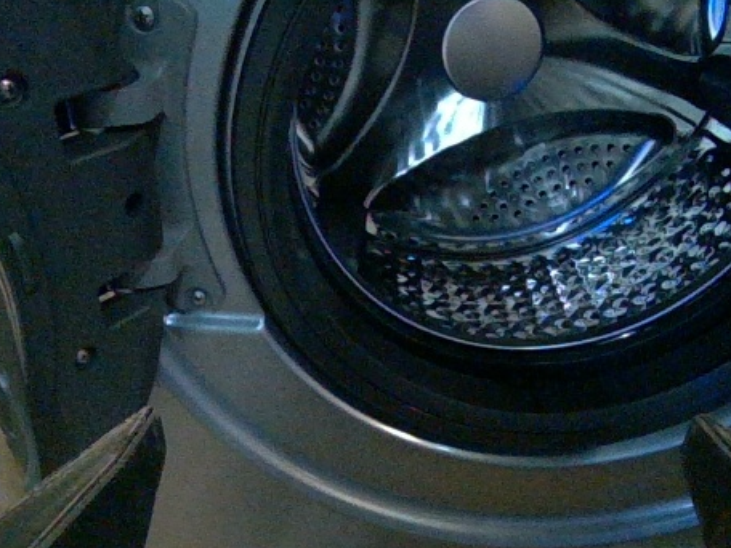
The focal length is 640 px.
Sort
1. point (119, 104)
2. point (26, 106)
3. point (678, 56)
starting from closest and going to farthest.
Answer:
point (26, 106) < point (119, 104) < point (678, 56)

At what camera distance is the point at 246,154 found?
1.066 ft

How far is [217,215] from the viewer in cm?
34.1

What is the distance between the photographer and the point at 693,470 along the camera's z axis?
0.309ft

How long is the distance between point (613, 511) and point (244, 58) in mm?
377

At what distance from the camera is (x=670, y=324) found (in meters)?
0.45

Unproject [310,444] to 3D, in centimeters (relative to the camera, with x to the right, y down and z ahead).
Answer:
(-3.7, 11.3, 41.8)

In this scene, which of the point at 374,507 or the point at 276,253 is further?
the point at 374,507

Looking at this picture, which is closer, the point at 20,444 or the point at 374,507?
the point at 20,444

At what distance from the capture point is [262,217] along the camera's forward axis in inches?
13.51

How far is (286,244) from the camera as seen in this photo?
35.8cm

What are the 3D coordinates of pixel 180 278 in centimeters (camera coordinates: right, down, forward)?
(-10.3, 0.2, 35.7)

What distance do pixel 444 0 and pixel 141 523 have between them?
2.216ft

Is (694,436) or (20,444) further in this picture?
(20,444)

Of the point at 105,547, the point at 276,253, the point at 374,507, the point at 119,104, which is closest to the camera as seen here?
the point at 105,547

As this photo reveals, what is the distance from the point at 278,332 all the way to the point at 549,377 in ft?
0.67

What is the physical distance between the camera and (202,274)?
0.36 metres

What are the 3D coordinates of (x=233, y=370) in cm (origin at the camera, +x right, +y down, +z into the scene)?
(-8.1, 6.0, 39.0)

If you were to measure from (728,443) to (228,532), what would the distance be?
17.27 inches

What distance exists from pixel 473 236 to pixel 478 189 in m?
0.06

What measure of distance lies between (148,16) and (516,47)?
504 millimetres

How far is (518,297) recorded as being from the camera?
1.980 ft

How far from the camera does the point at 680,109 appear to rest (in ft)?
2.46
